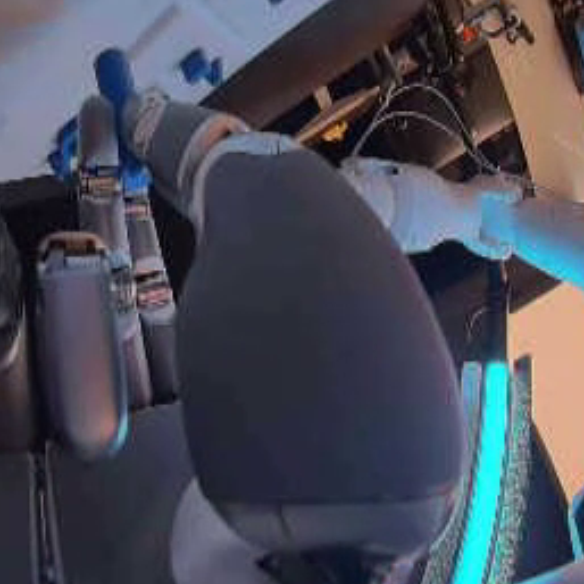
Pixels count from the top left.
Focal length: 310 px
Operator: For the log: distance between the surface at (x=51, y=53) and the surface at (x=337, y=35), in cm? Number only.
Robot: 40.1
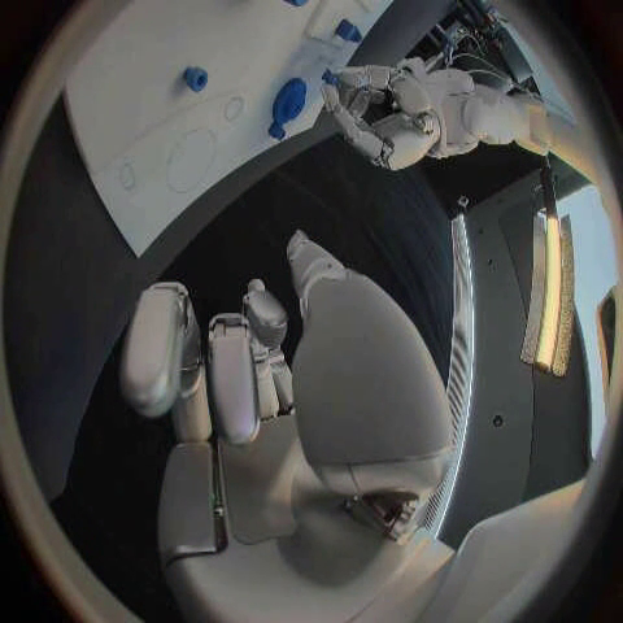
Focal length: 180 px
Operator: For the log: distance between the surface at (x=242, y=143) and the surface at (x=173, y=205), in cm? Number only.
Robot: 11.1
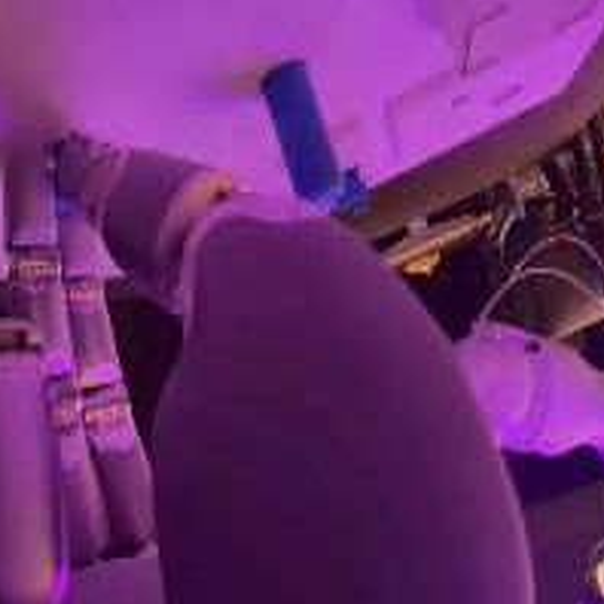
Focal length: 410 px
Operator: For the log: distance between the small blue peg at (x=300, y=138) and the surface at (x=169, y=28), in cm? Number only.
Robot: 4.7
